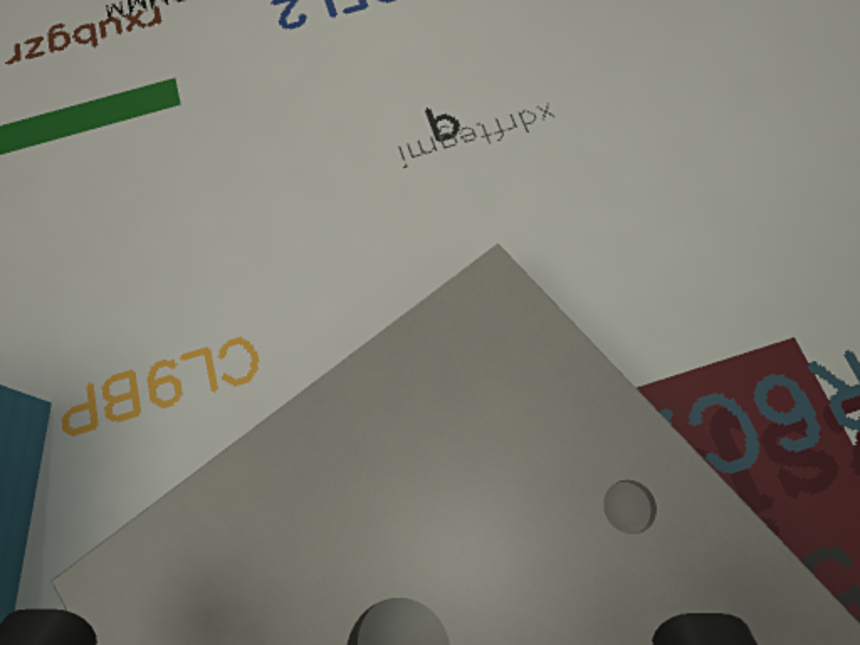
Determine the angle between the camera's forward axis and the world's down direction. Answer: ~20°
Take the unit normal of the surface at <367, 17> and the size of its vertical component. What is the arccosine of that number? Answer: ~0°
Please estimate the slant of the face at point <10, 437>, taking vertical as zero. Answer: ~0°
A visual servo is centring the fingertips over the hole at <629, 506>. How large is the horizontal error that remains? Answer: ~0.05 m
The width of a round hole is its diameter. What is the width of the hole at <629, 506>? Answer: ~0.01 m
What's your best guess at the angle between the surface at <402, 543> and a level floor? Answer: ~0°
